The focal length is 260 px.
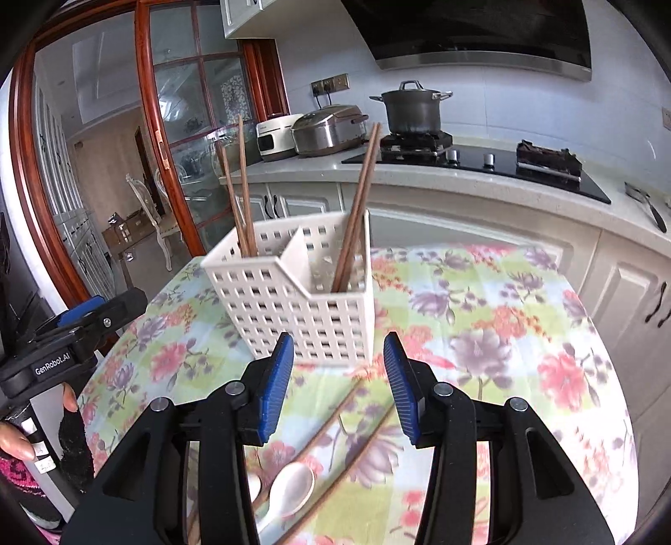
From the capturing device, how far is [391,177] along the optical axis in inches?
24.43

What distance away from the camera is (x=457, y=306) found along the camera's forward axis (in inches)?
12.81

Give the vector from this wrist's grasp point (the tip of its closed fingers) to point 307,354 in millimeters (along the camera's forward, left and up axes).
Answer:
(142, 33, -47)

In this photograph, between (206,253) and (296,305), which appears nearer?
(296,305)

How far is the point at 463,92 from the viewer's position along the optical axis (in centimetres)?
77.9

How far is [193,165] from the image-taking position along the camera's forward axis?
3.929 ft

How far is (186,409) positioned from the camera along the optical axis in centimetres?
6.8

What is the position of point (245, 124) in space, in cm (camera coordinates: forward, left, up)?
(136.4, 58.2, 96.6)

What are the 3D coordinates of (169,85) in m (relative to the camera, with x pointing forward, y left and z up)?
(0.882, 0.908, 1.036)

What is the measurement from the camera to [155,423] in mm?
54

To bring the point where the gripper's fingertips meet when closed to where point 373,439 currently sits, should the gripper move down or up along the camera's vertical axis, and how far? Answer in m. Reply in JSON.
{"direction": "down", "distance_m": 0.113}

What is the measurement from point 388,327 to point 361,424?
0.440 feet

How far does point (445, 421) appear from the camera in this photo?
0.206 ft

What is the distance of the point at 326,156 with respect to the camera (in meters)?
1.001

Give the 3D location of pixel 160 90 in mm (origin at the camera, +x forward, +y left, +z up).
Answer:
(857, 940, 992)

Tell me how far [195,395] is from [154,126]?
1332mm

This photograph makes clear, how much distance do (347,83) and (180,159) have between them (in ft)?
3.208

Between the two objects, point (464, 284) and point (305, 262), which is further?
point (464, 284)

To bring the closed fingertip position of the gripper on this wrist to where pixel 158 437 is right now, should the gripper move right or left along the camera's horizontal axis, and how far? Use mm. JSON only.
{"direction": "left", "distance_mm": 52}

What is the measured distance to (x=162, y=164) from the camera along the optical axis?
1015 mm

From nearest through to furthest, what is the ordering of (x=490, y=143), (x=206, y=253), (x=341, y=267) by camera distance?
(x=341, y=267), (x=490, y=143), (x=206, y=253)

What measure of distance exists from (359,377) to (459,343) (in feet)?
0.412

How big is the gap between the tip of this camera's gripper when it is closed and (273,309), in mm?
123

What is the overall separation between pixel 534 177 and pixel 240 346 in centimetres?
72.6

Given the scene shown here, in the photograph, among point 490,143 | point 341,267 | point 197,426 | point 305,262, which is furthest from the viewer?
point 490,143

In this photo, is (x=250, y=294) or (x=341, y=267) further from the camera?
(x=341, y=267)

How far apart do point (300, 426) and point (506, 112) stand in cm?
119.1
